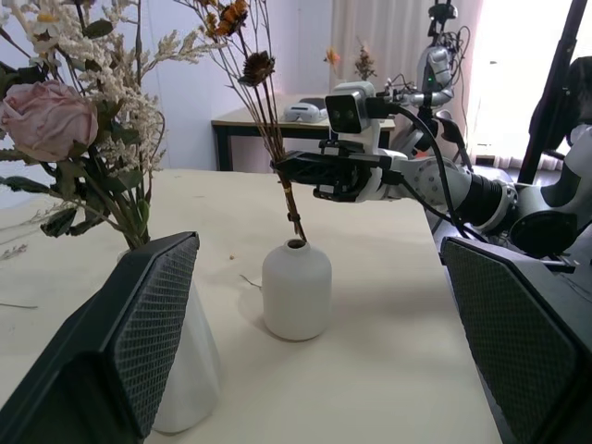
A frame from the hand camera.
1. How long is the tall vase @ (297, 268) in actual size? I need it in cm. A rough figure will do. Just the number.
10
